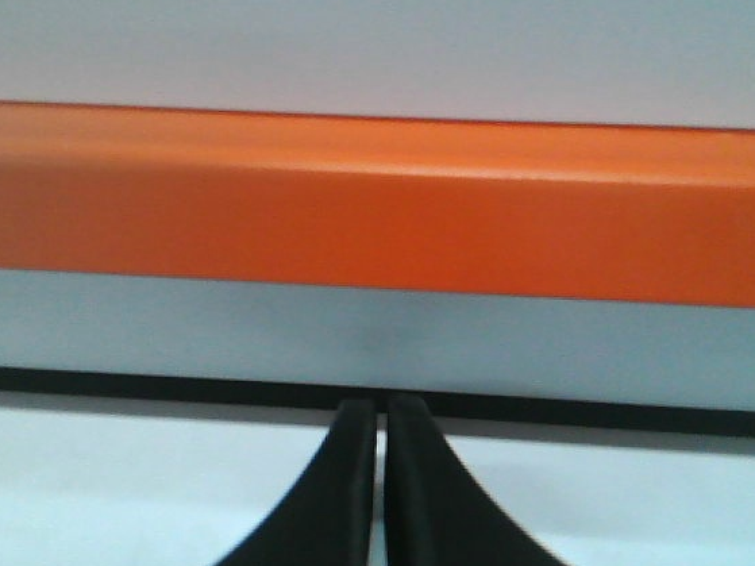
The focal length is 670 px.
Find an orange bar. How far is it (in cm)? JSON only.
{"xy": [607, 214], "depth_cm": 10.1}
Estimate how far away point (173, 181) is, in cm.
10.5
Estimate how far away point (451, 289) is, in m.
0.11
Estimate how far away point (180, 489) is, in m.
0.14
